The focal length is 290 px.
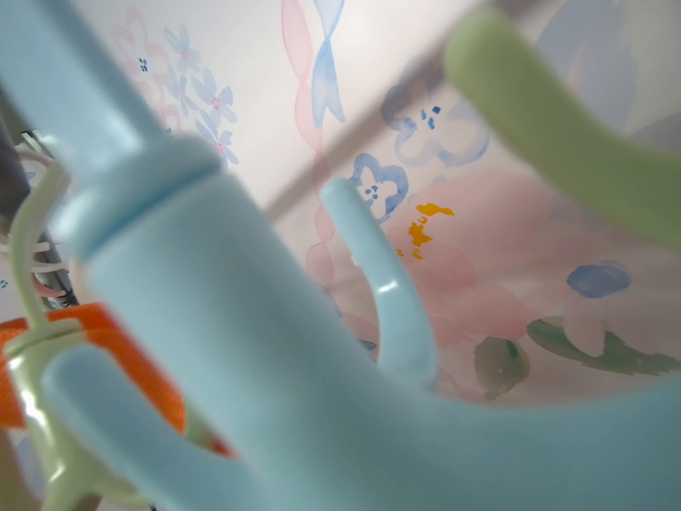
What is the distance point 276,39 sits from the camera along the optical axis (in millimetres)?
234

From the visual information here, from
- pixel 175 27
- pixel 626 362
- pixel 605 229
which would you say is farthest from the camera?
pixel 175 27

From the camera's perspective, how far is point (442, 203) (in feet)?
0.755

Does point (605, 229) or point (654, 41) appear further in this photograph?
point (605, 229)

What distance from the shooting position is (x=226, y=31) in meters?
0.253

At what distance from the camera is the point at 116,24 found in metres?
0.320

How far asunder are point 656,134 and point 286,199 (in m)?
0.281

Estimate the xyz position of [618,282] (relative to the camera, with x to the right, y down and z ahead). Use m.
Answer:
(0.181, 0.016, 0.195)

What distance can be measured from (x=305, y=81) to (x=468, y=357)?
11.49 inches

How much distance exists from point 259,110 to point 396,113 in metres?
0.142

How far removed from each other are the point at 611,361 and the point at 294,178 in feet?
0.998

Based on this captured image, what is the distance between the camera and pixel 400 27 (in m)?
0.186

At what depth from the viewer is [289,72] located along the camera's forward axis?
0.243m

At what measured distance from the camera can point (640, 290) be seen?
19.1 cm

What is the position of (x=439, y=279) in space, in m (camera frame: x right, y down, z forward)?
(0.091, 0.021, 0.271)

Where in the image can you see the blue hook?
(247,309)

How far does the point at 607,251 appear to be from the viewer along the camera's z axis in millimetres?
189

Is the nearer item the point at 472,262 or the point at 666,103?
the point at 666,103
